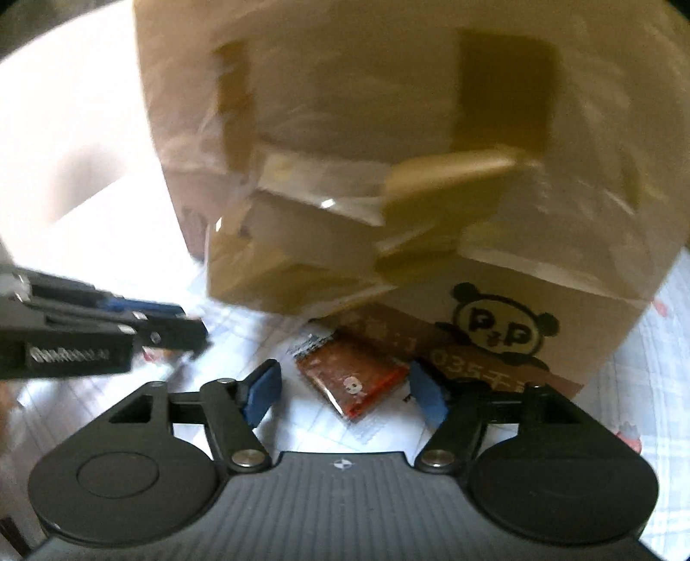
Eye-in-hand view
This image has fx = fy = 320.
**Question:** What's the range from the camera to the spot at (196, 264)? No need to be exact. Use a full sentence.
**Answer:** From the viewpoint of this photo, the spot at (196, 264) is 24 cm away.

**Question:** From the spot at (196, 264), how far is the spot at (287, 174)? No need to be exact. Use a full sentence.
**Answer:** The spot at (196, 264) and the spot at (287, 174) sit about 15 cm from each other.

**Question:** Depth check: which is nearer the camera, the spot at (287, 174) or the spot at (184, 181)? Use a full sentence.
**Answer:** Between the spot at (287, 174) and the spot at (184, 181), the lens is nearest to the spot at (287, 174).

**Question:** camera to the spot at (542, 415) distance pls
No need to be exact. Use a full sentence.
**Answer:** In this image, the depth of the spot at (542, 415) is roughly 7 cm.

